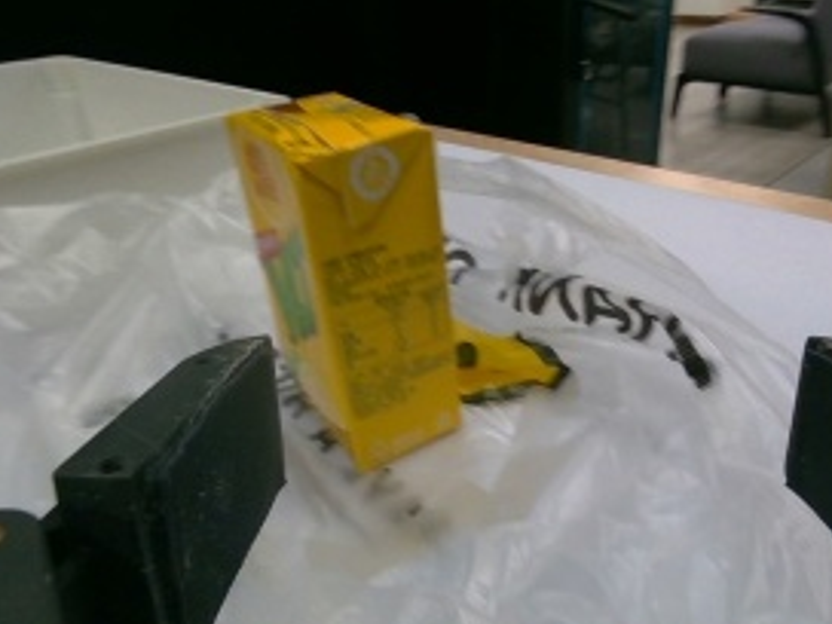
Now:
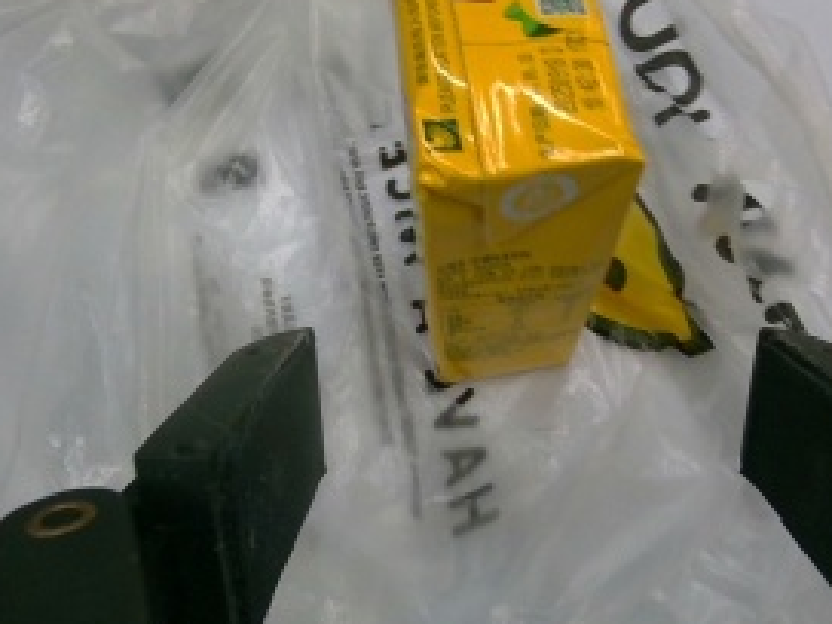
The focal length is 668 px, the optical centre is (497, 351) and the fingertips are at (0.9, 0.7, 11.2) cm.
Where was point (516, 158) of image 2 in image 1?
[349, 140]
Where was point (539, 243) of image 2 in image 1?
[389, 231]
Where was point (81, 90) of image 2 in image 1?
out of view
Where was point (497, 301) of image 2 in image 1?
[375, 303]
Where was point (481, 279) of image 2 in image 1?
[357, 278]
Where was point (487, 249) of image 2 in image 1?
[354, 242]
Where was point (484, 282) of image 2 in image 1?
[360, 281]
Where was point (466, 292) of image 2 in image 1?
[349, 293]
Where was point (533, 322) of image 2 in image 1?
[412, 338]
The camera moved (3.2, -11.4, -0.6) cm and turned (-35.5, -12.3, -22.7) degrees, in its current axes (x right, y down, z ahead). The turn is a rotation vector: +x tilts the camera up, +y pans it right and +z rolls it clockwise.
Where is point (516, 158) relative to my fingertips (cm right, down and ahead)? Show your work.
In image 1: (349, 140)
Lens distortion: small
With the camera's turn undone = (349, 140) rotated by (35.5, 12.3, 22.7) degrees = (716, -559)
Disparity in y = -559 − 158 = -717 px
Pixels from centre = -559 − 351 = -910 px
Depth = (focal length × move down − pixels from centre × move ahead) ÷ disparity = (668 × (-11.4) − (-910) × (-0.6)) ÷ (-717) = (-7615.2 − 546) ÷ (-717) = -8161.2 ÷ (-717) = 11.4 cm
Right of the camera = (x − centre x) × depth ÷ focal length = (516 − 497) × 11.4 ÷ 668 = 0.3 cm
Down from the camera = (y − centre y) × depth ÷ focal length = (158 − 351) × 11.4 ÷ 668 = -3.3 cm
From the fingertips = (right, down, depth) − fingertips = (0.3, -3.3, 11.4) − (0.9, 0.7, 11.2) = (-0.6, -4.0, 0.2) cm
Between the fingers? no
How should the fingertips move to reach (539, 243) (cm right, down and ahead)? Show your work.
In image 1: (389, 231)
Lens distortion: small
With the camera's turn undone = (389, 231) rotated by (35.5, 12.3, 22.7) degrees = (705, -338)
Disparity in y = -338 − 243 = -581 px
Pixels from centre = -338 − 351 = -689 px
Depth = (focal length × move down − pixels from centre × move ahead) ÷ disparity = (668 × (-11.4) − (-689) × (-0.6)) ÷ (-581) = (-7615.2 − 413.4) ÷ (-581) = -8028.6 ÷ (-581) = 13.8 cm
Right of the camera = (x − centre x) × depth ÷ focal length = (539 − 497) × 13.8 ÷ 668 = 0.9 cm
Down from the camera = (y − centre y) × depth ÷ focal length = (243 − 351) × 13.8 ÷ 668 = -2.2 cm
From the fingertips = (right, down, depth) − fingertips = (0.9, -2.2, 13.8) − (0.9, 0.7, 11.2) = (0.0, -2.9, 2.6) cm
Between the fingers? no
